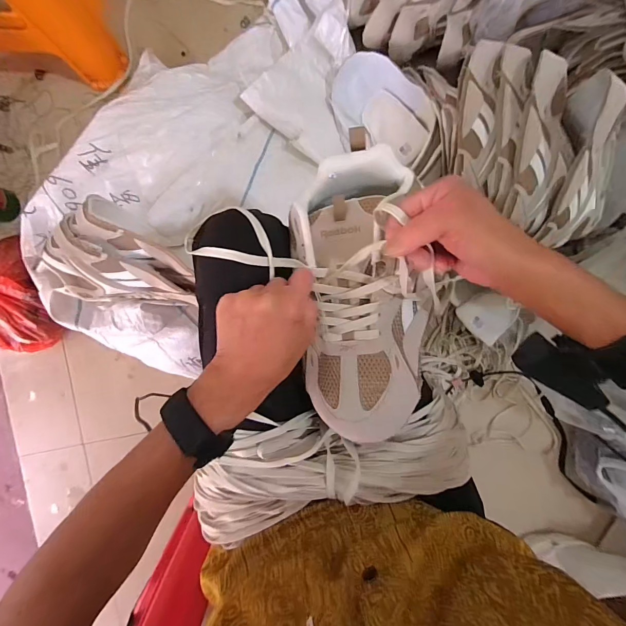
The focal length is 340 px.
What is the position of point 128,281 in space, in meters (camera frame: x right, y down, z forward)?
(-0.277, -0.048, 0.515)

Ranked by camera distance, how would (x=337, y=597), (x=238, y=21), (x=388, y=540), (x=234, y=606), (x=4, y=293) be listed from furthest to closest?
(x=238, y=21) > (x=4, y=293) > (x=388, y=540) > (x=234, y=606) > (x=337, y=597)

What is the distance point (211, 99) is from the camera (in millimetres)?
644

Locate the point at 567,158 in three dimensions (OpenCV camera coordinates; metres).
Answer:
(0.371, -0.225, 0.499)

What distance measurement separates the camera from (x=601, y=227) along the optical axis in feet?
1.973

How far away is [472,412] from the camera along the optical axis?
28.13 inches

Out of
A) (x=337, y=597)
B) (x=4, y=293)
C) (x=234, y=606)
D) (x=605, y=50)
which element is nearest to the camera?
(x=337, y=597)

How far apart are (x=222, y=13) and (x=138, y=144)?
36.3 centimetres

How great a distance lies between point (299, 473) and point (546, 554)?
67.3cm

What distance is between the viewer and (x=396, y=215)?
10.01 inches

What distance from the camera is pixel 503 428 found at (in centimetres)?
72.2

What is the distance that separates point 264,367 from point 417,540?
0.200 metres

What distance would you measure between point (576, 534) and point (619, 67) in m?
0.850

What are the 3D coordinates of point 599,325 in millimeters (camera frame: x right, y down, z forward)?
(188, 8, 224)

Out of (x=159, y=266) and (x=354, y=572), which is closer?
(x=354, y=572)

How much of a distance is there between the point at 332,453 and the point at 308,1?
803 millimetres

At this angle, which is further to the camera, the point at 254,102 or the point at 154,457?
the point at 254,102

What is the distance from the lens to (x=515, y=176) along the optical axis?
511mm

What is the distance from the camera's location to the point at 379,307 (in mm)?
306

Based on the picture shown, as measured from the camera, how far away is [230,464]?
34.1 centimetres

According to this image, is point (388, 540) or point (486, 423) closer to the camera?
point (388, 540)

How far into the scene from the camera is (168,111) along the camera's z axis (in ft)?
2.040

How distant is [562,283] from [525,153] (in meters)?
0.383
